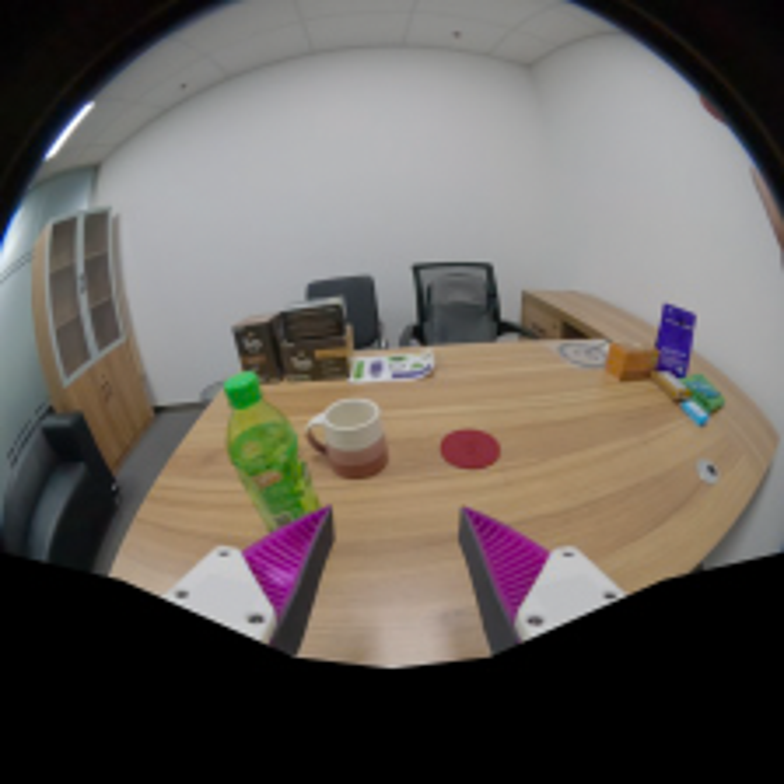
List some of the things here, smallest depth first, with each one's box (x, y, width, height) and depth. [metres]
green plastic bottle: [224, 371, 94, 161], 0.223 m
ceramic mug: [304, 399, 84, 81], 0.372 m
red round coaster: [441, 430, 59, 39], 0.426 m
orange box: [606, 343, 52, 39], 0.538 m
dark brown box: [280, 298, 66, 45], 0.599 m
dark brown box: [231, 315, 53, 67], 0.612 m
dark brown box: [276, 326, 78, 56], 0.634 m
black mesh office chair: [399, 262, 133, 84], 1.327 m
black mesh office chair: [304, 276, 84, 74], 1.510 m

